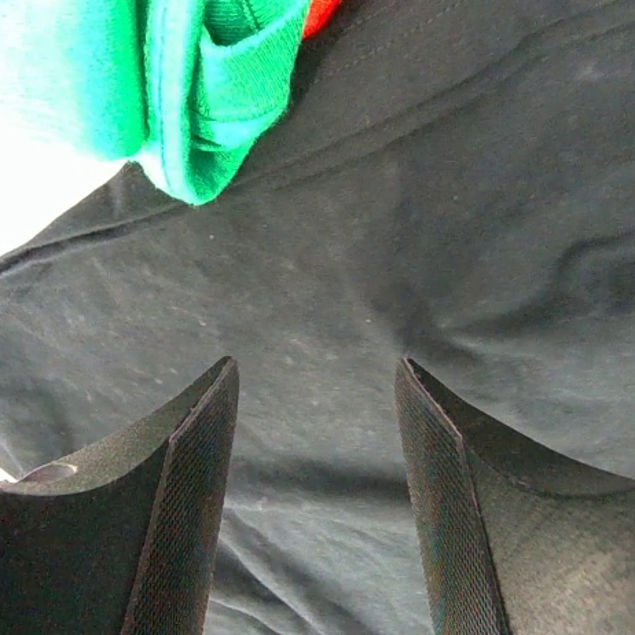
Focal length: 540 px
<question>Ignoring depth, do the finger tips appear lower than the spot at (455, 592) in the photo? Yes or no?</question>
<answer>No</answer>
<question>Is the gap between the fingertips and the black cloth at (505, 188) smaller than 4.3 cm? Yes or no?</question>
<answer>No</answer>
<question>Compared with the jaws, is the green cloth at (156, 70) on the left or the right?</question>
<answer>Left</answer>
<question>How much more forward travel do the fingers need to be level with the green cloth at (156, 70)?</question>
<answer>0.9 in</answer>
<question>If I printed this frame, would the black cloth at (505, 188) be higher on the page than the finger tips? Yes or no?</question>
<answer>Yes</answer>
